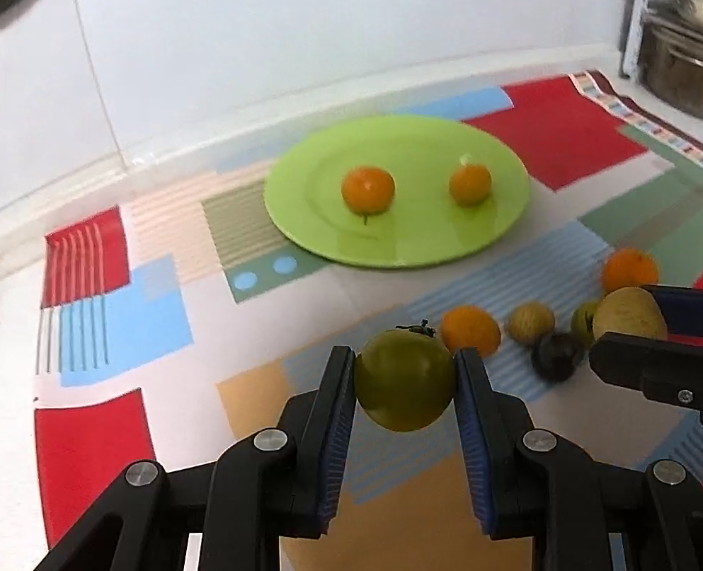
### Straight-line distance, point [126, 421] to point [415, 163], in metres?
0.312 metres

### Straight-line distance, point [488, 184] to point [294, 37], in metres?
0.225 metres

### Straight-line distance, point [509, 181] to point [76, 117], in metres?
0.384 metres

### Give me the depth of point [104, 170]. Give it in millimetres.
353 millimetres

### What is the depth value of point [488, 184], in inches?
12.6 inches

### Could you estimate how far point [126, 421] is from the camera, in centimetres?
23.1 centimetres

